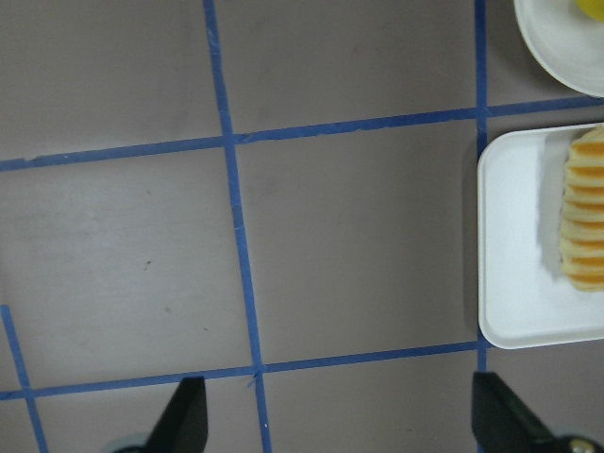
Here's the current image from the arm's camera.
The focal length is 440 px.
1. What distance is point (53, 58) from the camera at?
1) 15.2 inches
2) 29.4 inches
1
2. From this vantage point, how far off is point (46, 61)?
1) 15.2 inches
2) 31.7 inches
1
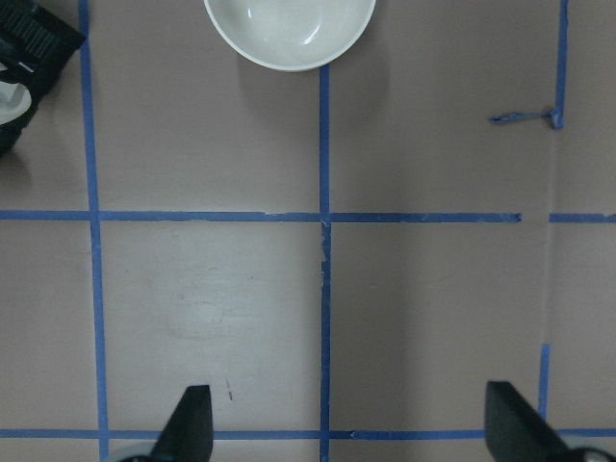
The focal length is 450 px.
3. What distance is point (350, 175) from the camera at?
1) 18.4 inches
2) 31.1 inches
1
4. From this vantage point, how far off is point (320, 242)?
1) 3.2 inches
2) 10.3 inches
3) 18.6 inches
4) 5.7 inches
3
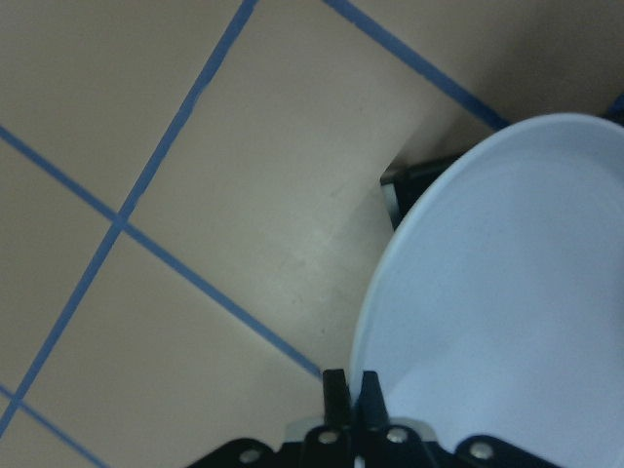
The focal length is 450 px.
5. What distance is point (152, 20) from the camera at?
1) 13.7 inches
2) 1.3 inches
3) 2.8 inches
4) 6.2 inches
1
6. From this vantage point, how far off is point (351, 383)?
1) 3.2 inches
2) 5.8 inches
2
